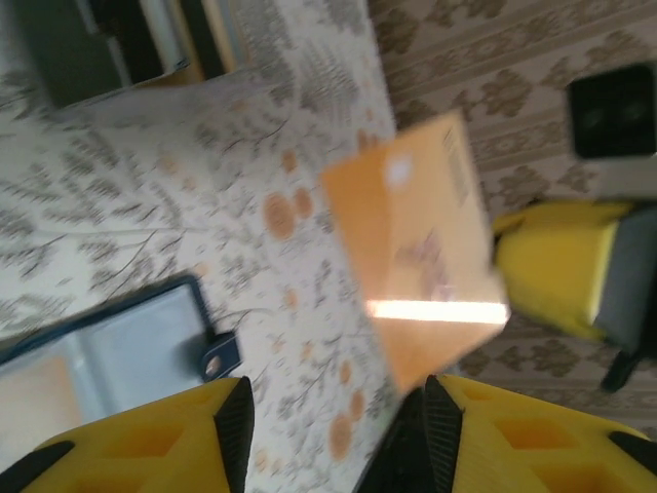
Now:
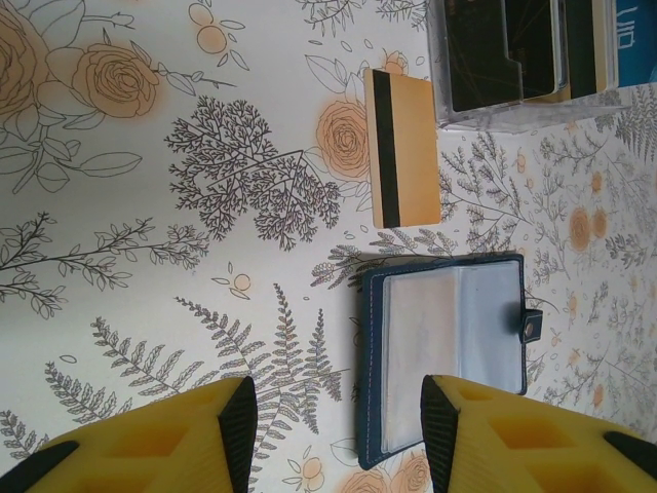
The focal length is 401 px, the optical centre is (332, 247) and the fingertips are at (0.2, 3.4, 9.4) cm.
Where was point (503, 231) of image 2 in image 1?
[160, 253]
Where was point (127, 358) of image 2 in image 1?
out of view
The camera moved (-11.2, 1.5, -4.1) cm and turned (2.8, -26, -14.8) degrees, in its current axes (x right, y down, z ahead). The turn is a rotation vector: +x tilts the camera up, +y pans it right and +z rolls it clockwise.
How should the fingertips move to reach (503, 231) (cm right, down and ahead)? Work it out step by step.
Match in image 1: (160, 253)
Lens distortion: small
Without the rotation = (160, 253) rotated by (-2.8, 26, 14.8) degrees = (351, 253)
Shift in x = 351 − 503 = -152 px
Pixels from centre = 351 − 332 = 19 px
Depth = (focal length × move right − pixels from centre × move ahead) ÷ shift = (401 × (-11.2) − 19 × (-4.1)) ÷ (-152) = (-4491.2 − (-77.9)) ÷ (-152) = -4413.3 ÷ (-152) = 29.0 cm
Right of the camera = (x − centre x) × depth ÷ focal length = (503 − 332) × 29.0 ÷ 401 = 12.4 cm
Down from the camera = (y − centre y) × depth ÷ focal length = (231 − 247) × 29.0 ÷ 401 = -1.2 cm
Offset = (right, down, depth) − fingertips = (12.4, -1.2, 29.0) − (0.2, 3.4, 9.4) = (12.2, -4.6, 19.6) cm
Between the fingers? no
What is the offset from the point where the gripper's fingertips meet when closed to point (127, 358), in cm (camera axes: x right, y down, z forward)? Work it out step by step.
Match in image 1: out of view, so can't triangulate
Depth ≈ 14.8 cm
Right of the camera = (x − centre x) × depth ÷ focal length = (127 − 332) × 14.8 ÷ 401 = -7.6 cm
Down from the camera = (y − centre y) × depth ÷ focal length = (358 − 247) × 14.8 ÷ 401 = 4.1 cm
Offset = (right, down, depth) − fingertips = (-7.6, 4.1, 14.8) − (0.2, 3.4, 9.4) = (-7.8, 0.7, 5.4) cm
Between the fingers? no
